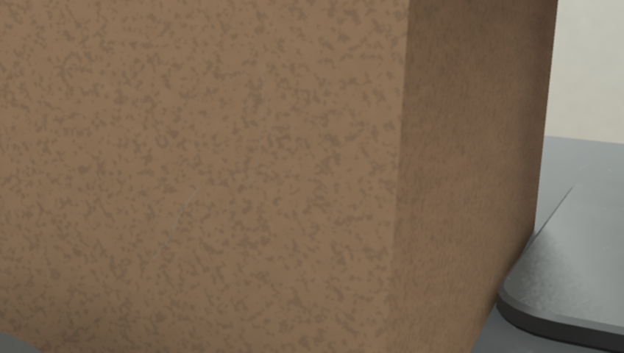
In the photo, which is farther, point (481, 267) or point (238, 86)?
point (481, 267)

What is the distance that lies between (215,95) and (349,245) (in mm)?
43

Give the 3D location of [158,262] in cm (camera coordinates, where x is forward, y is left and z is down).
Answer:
(21.0, 3.5, 2.0)

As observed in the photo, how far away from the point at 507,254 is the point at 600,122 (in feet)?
10.966

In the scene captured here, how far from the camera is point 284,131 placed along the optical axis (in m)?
0.191

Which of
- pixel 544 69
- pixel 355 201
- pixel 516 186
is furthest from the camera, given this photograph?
pixel 544 69

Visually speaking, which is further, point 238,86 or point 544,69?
point 544,69

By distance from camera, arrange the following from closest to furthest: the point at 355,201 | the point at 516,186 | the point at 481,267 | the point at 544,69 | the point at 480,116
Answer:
the point at 355,201, the point at 480,116, the point at 481,267, the point at 516,186, the point at 544,69

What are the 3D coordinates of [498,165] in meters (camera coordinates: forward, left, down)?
(0.308, -0.063, -0.004)

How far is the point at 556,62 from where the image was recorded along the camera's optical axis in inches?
138.35

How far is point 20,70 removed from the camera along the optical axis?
0.697 feet

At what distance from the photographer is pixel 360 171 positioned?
0.187 metres

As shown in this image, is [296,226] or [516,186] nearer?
[296,226]

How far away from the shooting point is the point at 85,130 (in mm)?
209

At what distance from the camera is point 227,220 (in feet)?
0.658

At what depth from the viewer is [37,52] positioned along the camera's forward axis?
0.210 meters

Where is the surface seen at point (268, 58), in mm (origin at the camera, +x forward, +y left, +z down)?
(189, 9, -25)

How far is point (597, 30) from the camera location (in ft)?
11.327

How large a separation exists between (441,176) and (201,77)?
67 millimetres

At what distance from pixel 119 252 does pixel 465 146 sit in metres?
0.097

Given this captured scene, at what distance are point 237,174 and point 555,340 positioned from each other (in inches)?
6.37

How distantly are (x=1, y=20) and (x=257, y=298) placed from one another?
0.288 ft

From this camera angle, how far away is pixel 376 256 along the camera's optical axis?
0.190 metres
